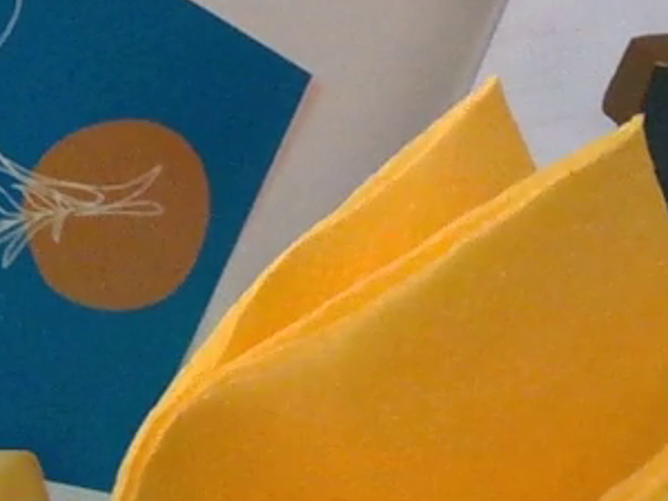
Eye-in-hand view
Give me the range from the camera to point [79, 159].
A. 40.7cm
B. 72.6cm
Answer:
B. 72.6cm
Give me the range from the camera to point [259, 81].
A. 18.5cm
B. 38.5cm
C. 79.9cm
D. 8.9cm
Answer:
C. 79.9cm
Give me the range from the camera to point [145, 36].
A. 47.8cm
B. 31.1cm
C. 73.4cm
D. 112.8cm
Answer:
C. 73.4cm
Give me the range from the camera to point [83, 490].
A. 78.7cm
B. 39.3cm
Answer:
A. 78.7cm
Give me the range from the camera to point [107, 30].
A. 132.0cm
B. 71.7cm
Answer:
B. 71.7cm
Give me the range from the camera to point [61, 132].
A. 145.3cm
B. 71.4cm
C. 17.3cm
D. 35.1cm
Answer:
B. 71.4cm
